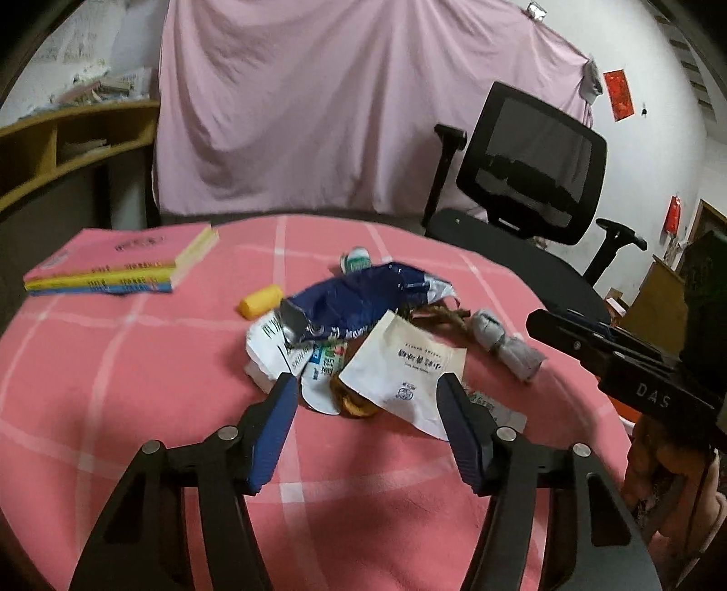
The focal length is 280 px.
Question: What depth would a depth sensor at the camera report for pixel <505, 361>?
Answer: around 6.8 in

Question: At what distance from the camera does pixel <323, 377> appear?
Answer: around 5.8 in

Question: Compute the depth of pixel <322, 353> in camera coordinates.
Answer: around 6.3 in

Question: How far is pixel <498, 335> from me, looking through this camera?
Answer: around 7.0 in

